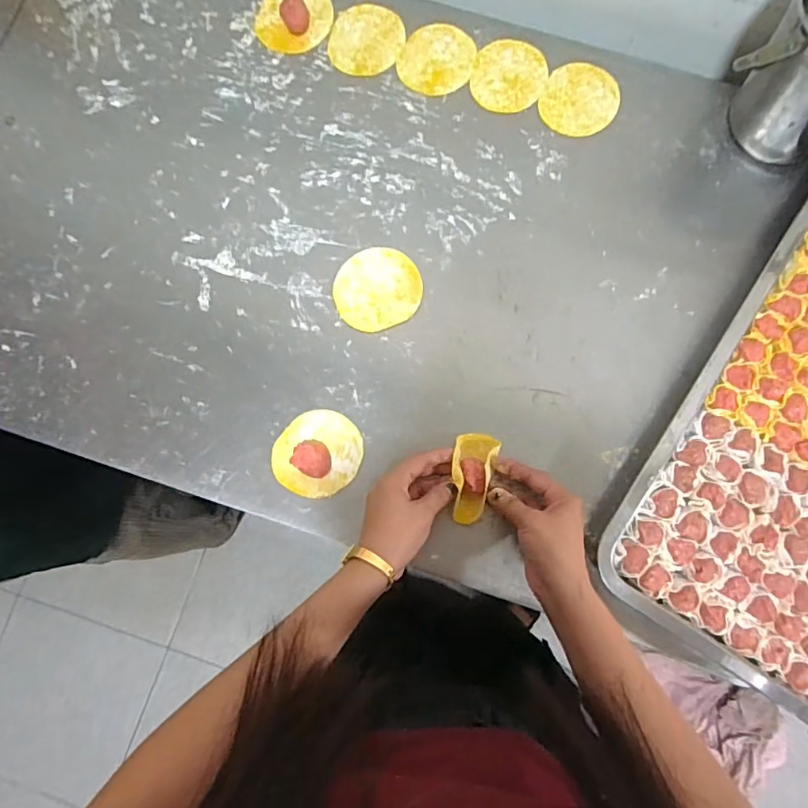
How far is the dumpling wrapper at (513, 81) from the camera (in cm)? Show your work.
Edges: (470, 76), (548, 76)
Physical span: about 8.7 cm
Span in the image = 548 - 470 = 78 px
Focal length: about 520 px
Distance from the camera = focal length * physical span / span in the image = 520 * 8.7 / 78 = 58.0 cm
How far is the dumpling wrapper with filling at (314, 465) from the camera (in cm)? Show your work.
Edges: (270, 455), (363, 455)
Physical span: about 9.1 cm
Span in the image = 363 - 270 = 93 px
Distance from the camera = focal length * physical span / span in the image = 520 * 9.1 / 93 = 50.9 cm
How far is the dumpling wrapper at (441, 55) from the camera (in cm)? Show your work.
Edges: (396, 61), (475, 60)
Physical span: about 8.8 cm
Span in the image = sqrt((475 - 396)^2 + (61 - 60)^2) = 79 px
Distance from the camera = focal length * physical span / span in the image = 520 * 8.8 / 79 = 57.9 cm
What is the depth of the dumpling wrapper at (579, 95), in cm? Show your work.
Edges: (537, 101), (621, 101)
Physical span: about 9.3 cm
Span in the image = 621 - 537 = 84 px
Distance from the camera = focal length * physical span / span in the image = 520 * 9.3 / 84 = 57.6 cm
